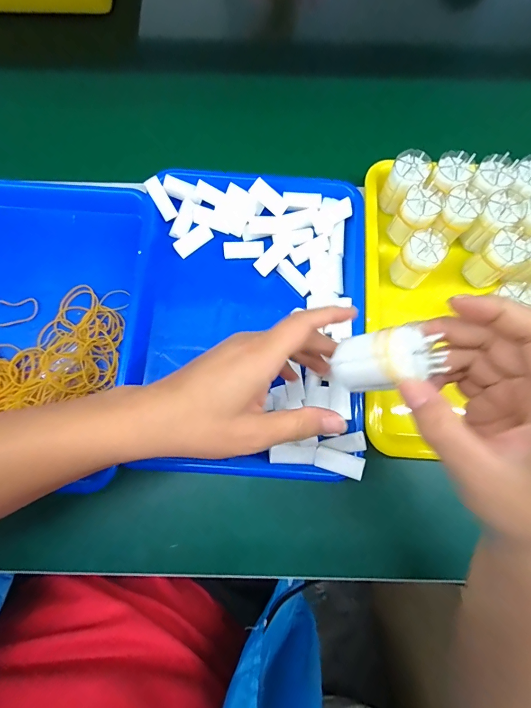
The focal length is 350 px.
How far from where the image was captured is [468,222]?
1.181 feet

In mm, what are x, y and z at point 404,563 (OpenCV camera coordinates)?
(136, 206, 343)

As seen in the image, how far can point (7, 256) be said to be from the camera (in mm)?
437

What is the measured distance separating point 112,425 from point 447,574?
1.080 ft

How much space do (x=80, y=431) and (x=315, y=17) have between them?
63.84 inches

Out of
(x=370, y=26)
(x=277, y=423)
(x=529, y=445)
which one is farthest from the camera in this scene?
(x=370, y=26)

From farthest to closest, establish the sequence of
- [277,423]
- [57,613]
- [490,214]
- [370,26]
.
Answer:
[370,26], [490,214], [57,613], [277,423]

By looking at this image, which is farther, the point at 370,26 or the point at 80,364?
the point at 370,26

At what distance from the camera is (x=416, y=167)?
0.36 metres

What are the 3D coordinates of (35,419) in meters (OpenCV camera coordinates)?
(-0.160, 0.046, 0.244)

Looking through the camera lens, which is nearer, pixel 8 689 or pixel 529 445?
pixel 529 445

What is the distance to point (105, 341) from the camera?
38.3cm

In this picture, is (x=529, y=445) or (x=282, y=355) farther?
(x=282, y=355)

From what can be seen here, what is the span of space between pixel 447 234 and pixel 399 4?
136.2 cm

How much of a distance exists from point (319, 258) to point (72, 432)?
0.984ft

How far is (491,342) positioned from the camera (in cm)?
21.7

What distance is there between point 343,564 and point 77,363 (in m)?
0.34

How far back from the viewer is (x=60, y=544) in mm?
344

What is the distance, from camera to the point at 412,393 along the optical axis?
0.20 metres

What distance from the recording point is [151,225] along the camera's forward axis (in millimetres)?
400

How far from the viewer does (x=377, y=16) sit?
1.23 metres

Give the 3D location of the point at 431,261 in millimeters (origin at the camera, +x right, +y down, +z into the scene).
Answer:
(164, -91, 346)

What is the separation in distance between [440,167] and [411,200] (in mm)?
52
